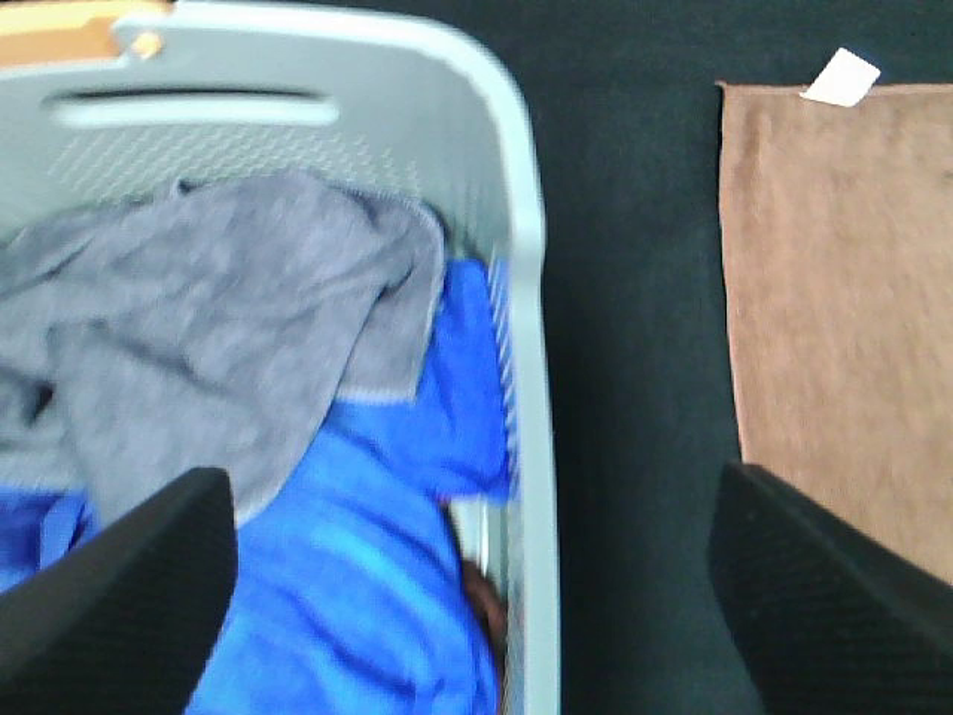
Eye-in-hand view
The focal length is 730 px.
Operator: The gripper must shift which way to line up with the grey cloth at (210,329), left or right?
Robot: Left
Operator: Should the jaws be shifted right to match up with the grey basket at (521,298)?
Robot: Yes
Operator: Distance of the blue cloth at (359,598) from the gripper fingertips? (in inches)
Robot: About 9.0 in
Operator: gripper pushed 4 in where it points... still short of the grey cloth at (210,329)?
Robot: Yes
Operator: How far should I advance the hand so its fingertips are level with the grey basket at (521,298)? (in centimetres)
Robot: About 13.0 cm
